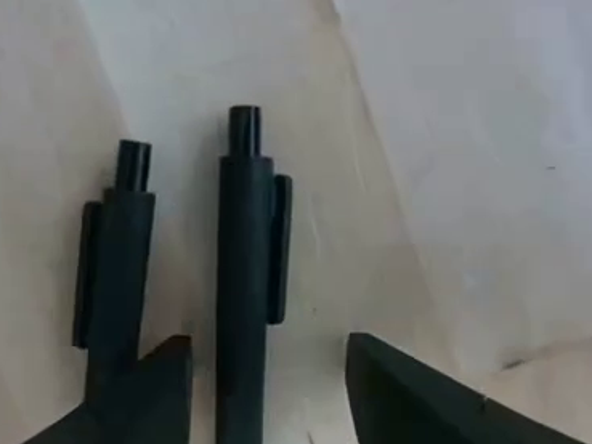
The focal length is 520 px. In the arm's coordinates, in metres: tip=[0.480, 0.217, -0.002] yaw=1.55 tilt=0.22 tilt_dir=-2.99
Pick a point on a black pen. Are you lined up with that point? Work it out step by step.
Black pen: at (255, 193)
Going straight down, the gripper lands at: (281, 361)
Offset right in the picture ≈ -0.006 m
Offset up in the picture ≈ 0.035 m
Picture right, in the arm's axes = (cos(yaw), sin(yaw)) = (cos(1.55), sin(1.55)) = (0.021, 1.000)
Picture up, in the arm's axes = (-sin(yaw), cos(yaw)) = (-1.000, 0.021)
Move = offset right × picture right + offset up × picture up = -0.006 × (0.021, 1.000) + 0.035 × (-1.000, 0.021) = (-0.035, -0.005) m
New position = tip + move = (0.480, 0.217) + (-0.035, -0.005) = (0.445, 0.212) m
Length of the move = √((-0.035)² + (-0.005)²) = 0.035 m
Lined up (within 0.02 m)? 0.035 ≥ 0.02, so no
